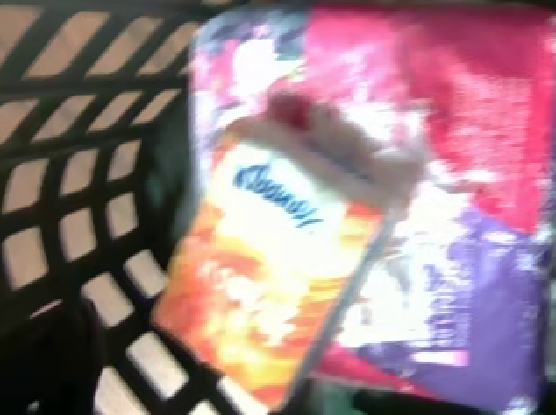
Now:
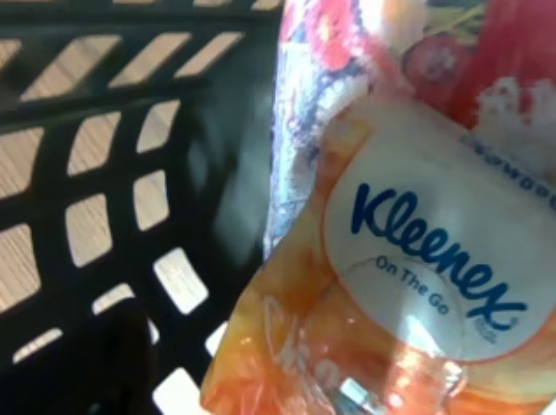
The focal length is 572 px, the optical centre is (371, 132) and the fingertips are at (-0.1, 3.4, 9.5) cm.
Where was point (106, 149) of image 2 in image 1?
[88, 176]
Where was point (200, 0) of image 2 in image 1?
[143, 70]
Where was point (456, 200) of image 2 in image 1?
[289, 166]
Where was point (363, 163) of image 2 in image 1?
[238, 150]
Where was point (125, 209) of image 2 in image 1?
[104, 220]
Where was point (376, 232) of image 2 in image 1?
[247, 188]
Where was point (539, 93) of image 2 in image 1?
[337, 106]
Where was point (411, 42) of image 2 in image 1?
[267, 84]
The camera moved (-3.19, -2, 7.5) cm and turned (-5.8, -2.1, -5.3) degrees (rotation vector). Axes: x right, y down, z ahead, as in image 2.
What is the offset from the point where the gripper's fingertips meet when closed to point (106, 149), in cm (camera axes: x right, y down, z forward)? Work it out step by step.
Same point in image 1: (88, 176)
Lens distortion: small
With the camera's turn undone = (88, 176) rotated by (5.8, 2.1, 5.3) degrees = (114, 93)
Disparity in y = 93 - 149 = -56 px
Pixels from centre = 93 - 132 = -39 px
Depth = (focal length · move down - pixels from centre · move ahead) / disparity = (572 · (-2) - (-39) · 7.5) / (-56) = (-1144 - (-292.5)) / (-56) = -851.5 / (-56) = 15.2 cm
Right of the camera = (x - centre x) · depth / focal length = (106 - 371) · 15.2 / 572 = -7.0 cm
Down from the camera = (y - centre y) · depth / focal length = (149 - 132) · 15.2 / 572 = 0.5 cm
Offset = (right, down, depth) - fingertips = (-7.0, 0.5, 15.2) - (-0.1, 3.4, 9.5) = (-6.9, -2.9, 5.7) cm
Between the fingers? no
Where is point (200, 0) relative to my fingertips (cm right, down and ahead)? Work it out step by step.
Same point in image 1: (143, 70)
Lens distortion: small
With the camera's turn undone = (143, 70) rotated by (5.8, 2.1, 5.3) degrees = (172, -8)
Disparity in x = 172 - 200 = -28 px
Pixels from centre = 172 - 371 = -199 px
Depth = (focal length · move right - pixels from centre · move ahead) / disparity = (572 · (-3.19) - (-199) · 7.5) / (-28) = (-1824.68 - (-1492.5)) / (-28) = -332.18 / (-28) = 11.9 cm
Right of the camera = (x - centre x) · depth / focal length = (200 - 371) · 11.9 / 572 = -3.6 cm
Down from the camera = (y - centre y) · depth / focal length = (0 - 132) · 11.9 / 572 = -2.7 cm
Offset = (right, down, depth) - fingertips = (-3.6, -2.7, 11.9) - (-0.1, 3.4, 9.5) = (-3.5, -6.1, 2.4) cm
Between the fingers? no
